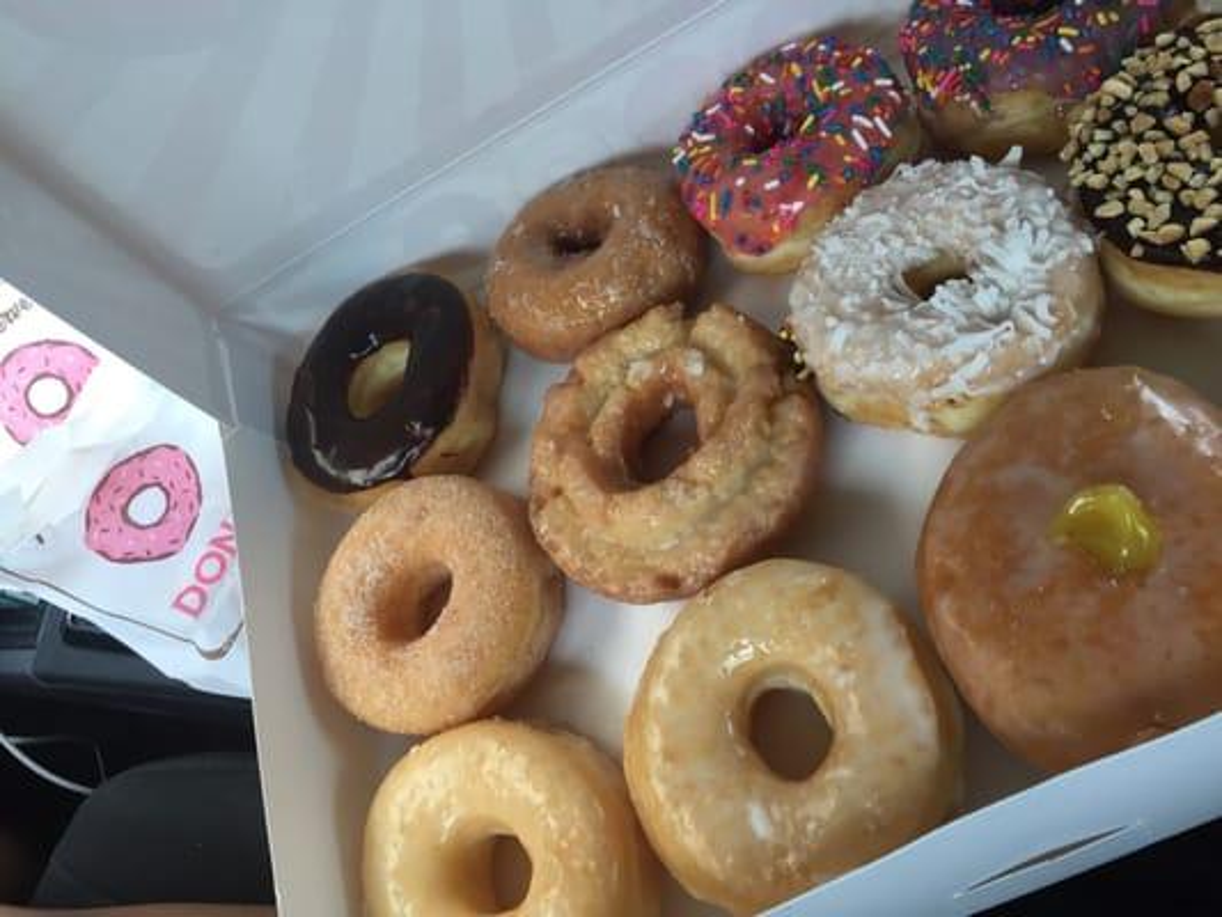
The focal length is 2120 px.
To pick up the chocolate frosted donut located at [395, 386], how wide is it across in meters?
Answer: around 0.077 m
